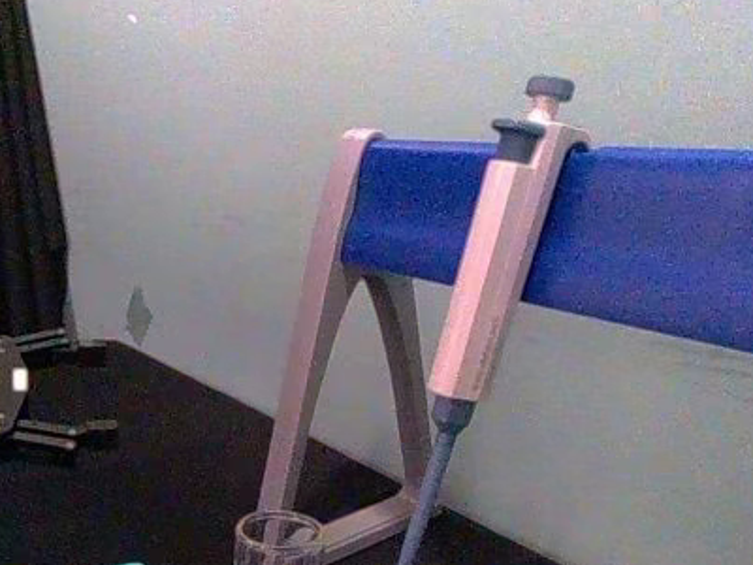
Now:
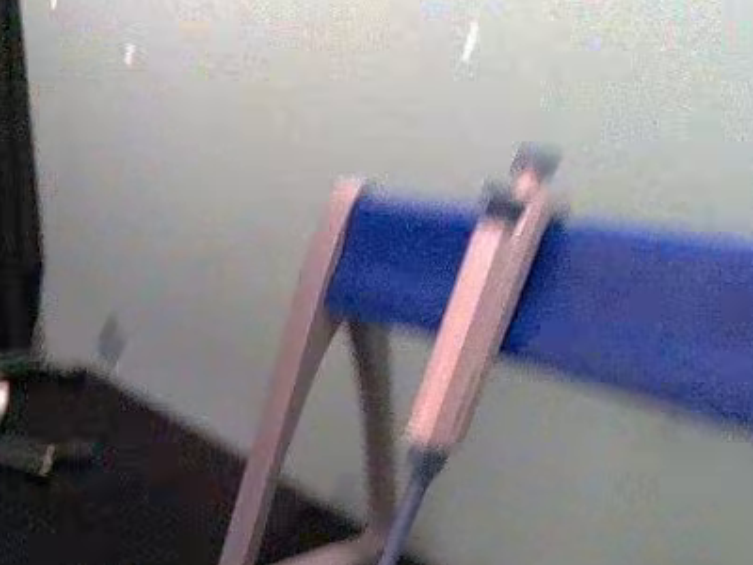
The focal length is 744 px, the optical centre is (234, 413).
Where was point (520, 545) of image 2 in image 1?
[559, 495]
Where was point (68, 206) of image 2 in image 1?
[83, 182]
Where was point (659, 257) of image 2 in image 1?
[689, 178]
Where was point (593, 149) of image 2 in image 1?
[617, 73]
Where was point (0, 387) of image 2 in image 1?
[20, 368]
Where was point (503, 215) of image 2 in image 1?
[517, 147]
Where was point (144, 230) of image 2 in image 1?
[159, 200]
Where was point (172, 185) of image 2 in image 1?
[184, 151]
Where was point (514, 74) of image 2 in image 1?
[528, 0]
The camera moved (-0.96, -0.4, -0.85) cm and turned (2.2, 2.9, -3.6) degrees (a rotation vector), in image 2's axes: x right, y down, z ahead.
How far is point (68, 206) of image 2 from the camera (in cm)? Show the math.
Match in image 1: (83, 182)
Lens distortion: small
With the camera's turn undone = (83, 182) rotated by (-2.2, -2.9, 3.6) degrees = (59, 200)
Disparity in x = 59 - 68 = -9 px, too small to triangulate
Depth ≈ 96.1 cm
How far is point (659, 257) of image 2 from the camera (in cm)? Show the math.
Match in image 1: (689, 178)
Lens distortion: small
With the camera's turn undone = (689, 178) rotated by (-2.2, -2.9, 3.6) degrees = (647, 242)
Disparity in y = 242 - 257 = -15 px
Pixels from centre = 242 - 413 = -171 px
Depth = (focal length * move down - pixels from centre * move ahead) / disparity = (744 * (-0.4) - (-171) * (-0.85)) / (-15) = (-297.6 - 145.35) / (-15) = -442.95 / (-15) = 29.5 cm
